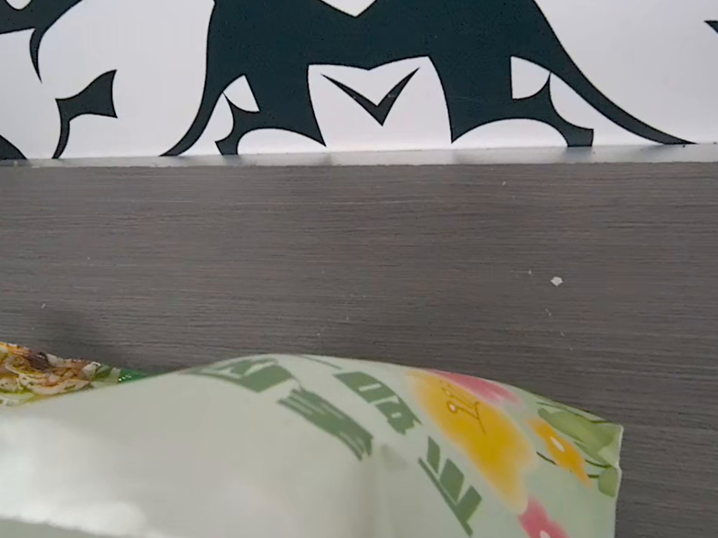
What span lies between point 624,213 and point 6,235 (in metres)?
0.575

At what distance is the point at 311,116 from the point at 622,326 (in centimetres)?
32.2

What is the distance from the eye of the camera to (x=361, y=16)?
453 mm

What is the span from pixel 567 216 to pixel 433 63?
0.513ft

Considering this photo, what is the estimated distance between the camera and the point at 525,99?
1.543 ft

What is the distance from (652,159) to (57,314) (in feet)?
1.683

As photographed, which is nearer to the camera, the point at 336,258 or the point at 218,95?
the point at 336,258

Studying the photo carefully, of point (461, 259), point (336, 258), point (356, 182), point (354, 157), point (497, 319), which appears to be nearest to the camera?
point (497, 319)

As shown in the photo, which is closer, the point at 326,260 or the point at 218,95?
the point at 326,260

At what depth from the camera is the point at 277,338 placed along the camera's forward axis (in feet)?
1.441

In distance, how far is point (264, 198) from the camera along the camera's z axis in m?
0.526

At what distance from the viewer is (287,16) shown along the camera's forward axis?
0.469 meters

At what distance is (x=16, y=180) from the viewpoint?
641 mm

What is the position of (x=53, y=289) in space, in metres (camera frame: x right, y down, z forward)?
(-0.276, 0.018, 0.533)

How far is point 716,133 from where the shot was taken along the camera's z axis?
45.1cm

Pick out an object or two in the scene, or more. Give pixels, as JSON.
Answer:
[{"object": "paper bag", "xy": [89, 478]}]

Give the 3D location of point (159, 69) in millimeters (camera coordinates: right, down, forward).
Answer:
(-184, -171, 546)

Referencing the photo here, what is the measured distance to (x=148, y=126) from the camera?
0.603 meters
